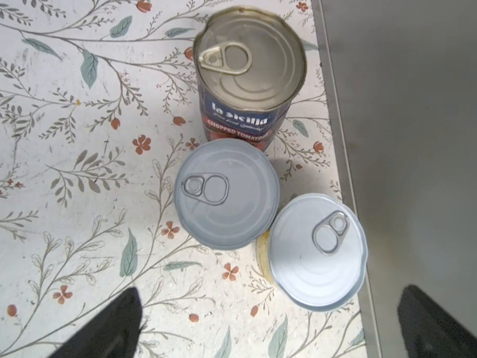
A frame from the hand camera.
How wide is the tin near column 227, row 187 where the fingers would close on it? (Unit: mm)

75 mm

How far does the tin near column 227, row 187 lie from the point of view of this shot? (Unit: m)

0.189 m

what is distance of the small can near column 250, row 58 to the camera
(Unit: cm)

17.1 cm

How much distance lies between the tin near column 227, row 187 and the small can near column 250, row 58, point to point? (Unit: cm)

8.4 cm

